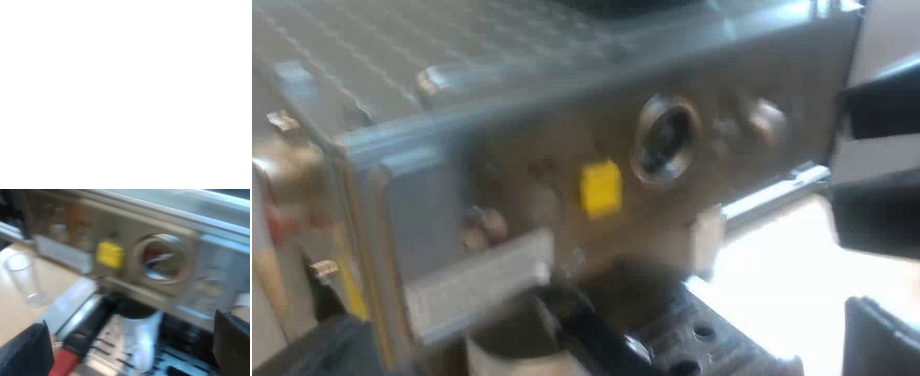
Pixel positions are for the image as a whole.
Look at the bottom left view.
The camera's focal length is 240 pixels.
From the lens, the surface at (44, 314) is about 49 cm away.
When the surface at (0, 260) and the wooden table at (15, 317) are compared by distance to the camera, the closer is the wooden table at (15, 317).
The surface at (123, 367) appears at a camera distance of 36 cm.
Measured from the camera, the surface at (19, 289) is 55 cm away.
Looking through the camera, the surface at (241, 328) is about 9 cm away.
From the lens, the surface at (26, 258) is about 46 cm away.
